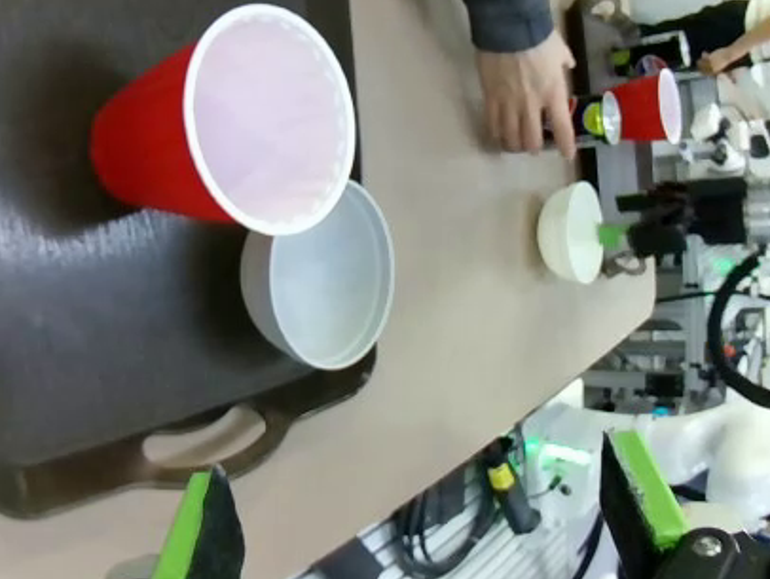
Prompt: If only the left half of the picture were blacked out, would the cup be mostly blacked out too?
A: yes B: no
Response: A

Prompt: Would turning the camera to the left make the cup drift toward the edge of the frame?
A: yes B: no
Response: B

